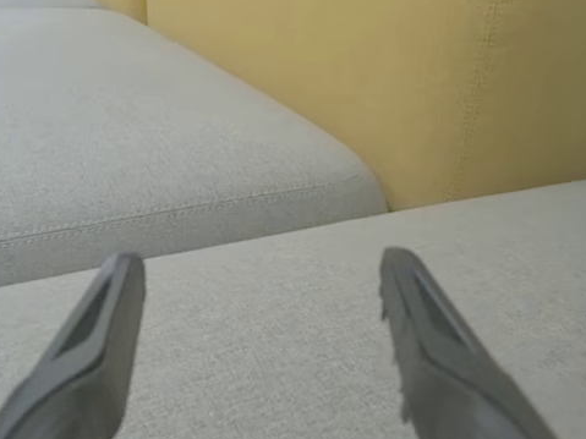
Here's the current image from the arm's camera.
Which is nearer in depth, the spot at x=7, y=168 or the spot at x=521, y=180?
The spot at x=7, y=168.
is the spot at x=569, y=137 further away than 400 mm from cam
Yes.
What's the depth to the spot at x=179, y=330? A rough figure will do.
309 mm.
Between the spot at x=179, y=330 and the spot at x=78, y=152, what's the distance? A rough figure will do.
332 mm.
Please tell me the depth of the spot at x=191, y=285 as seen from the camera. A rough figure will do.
353 mm.
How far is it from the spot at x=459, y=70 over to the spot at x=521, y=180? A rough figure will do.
149 mm.
